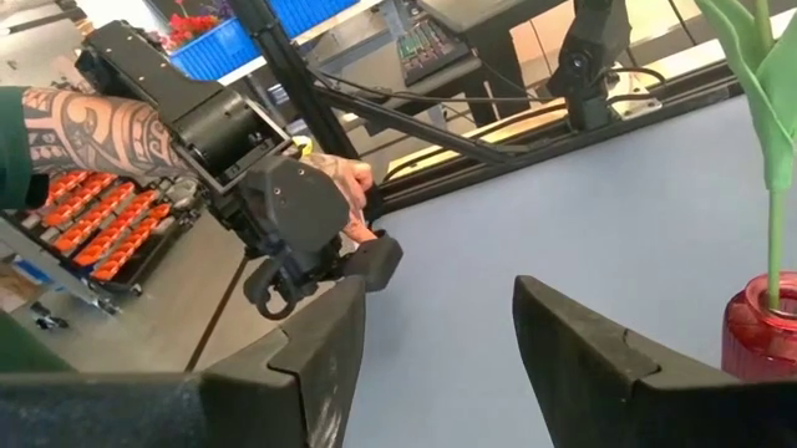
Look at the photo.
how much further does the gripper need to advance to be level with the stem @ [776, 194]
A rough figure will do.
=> around 76 mm
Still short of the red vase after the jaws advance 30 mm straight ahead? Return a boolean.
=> true
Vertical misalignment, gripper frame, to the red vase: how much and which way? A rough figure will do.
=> down by 67 mm
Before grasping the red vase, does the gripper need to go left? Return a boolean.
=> false
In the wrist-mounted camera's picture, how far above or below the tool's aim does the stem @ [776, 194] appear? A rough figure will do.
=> up by 7 mm
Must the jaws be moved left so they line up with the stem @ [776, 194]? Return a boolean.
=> false
